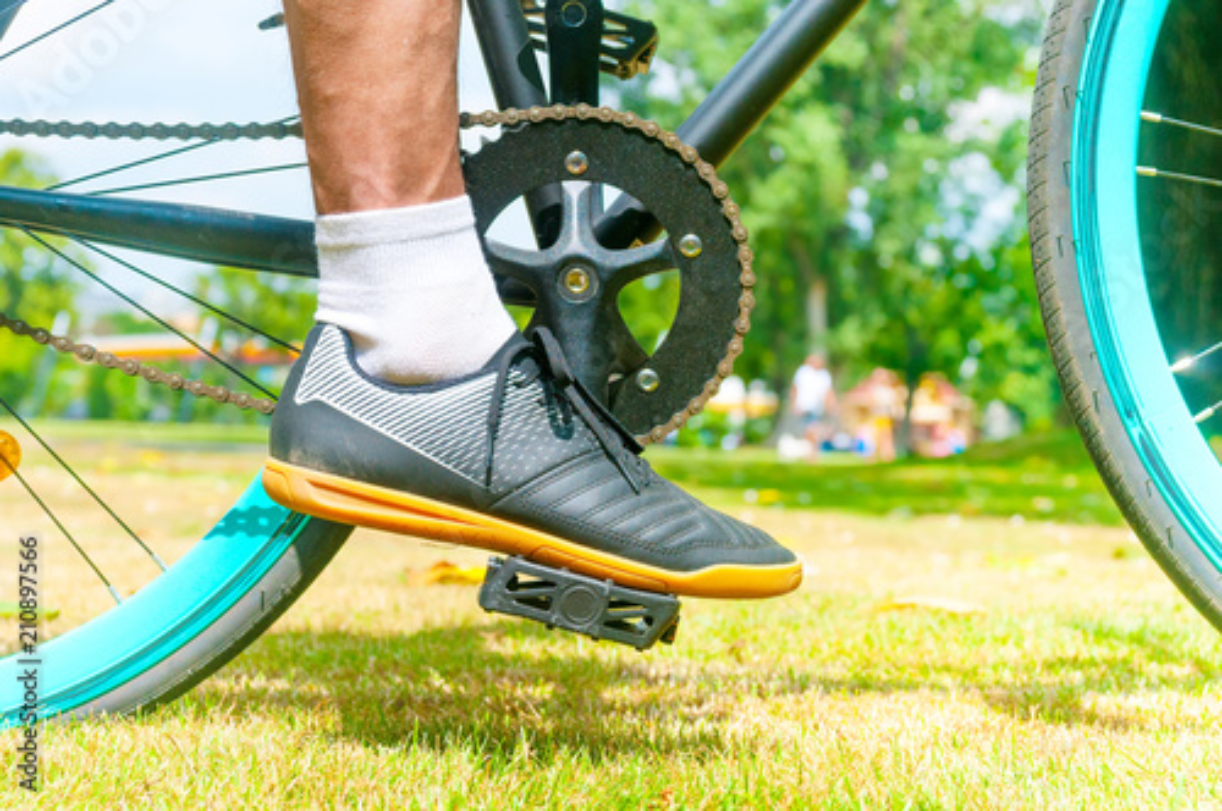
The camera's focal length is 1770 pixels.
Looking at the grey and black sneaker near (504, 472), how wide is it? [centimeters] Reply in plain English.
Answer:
To grasp the grey and black sneaker near (504, 472), the gripper must open about 11.9 cm.
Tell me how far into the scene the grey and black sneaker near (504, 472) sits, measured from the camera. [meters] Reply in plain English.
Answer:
The camera is separated from the grey and black sneaker near (504, 472) by 0.949 m.
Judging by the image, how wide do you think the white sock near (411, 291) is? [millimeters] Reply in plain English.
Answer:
The real-world width of the white sock near (411, 291) is close to 101 mm.
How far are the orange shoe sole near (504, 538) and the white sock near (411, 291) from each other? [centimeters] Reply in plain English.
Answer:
The orange shoe sole near (504, 538) and the white sock near (411, 291) are 14.2 cm apart.
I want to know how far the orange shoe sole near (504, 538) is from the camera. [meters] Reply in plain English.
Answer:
In camera coordinates, the orange shoe sole near (504, 538) has a depth of 0.947 m.
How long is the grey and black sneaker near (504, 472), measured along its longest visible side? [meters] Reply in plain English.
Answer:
From one end to the other, the grey and black sneaker near (504, 472) is roughly 0.291 m.
